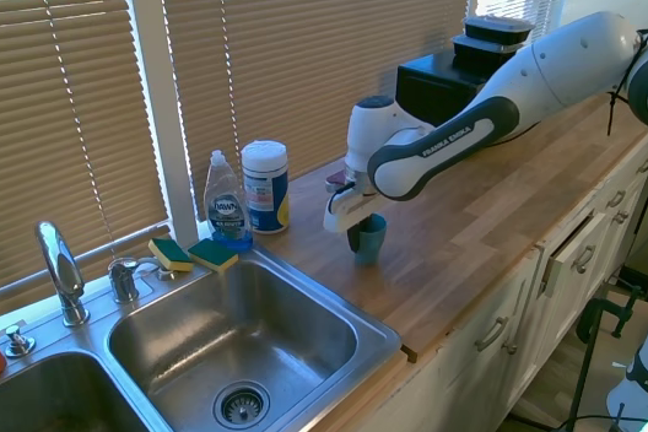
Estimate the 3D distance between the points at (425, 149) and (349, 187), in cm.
21.3
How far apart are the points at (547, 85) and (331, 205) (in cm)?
41.5
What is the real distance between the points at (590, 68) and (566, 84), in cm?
3.4
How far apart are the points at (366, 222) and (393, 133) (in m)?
0.233
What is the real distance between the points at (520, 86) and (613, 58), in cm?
11.4
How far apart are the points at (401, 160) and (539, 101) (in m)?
0.213
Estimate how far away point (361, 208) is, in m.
0.984
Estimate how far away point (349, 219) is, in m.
0.968
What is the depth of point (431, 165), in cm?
77.4
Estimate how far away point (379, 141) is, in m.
0.889
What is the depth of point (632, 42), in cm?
63.8
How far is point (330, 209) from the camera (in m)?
0.936
